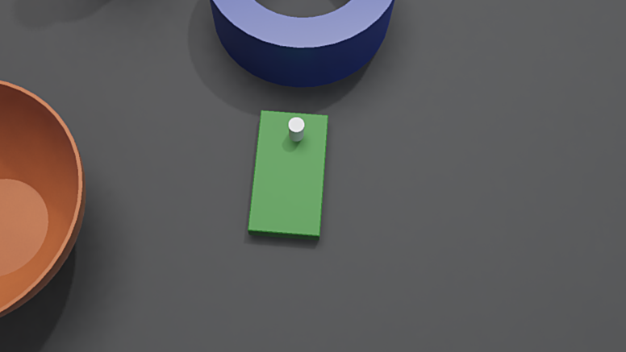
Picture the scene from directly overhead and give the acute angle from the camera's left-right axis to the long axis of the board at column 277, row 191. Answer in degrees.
about 86°
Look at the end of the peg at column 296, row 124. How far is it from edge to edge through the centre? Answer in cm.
about 0.9 cm
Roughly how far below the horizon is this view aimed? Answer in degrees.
about 71°
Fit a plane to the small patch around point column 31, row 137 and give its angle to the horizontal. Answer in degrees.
about 53°
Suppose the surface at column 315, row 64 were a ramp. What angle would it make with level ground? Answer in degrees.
about 90°
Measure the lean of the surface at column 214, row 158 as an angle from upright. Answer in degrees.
about 90°
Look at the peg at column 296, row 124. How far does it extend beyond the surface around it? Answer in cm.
about 1.4 cm
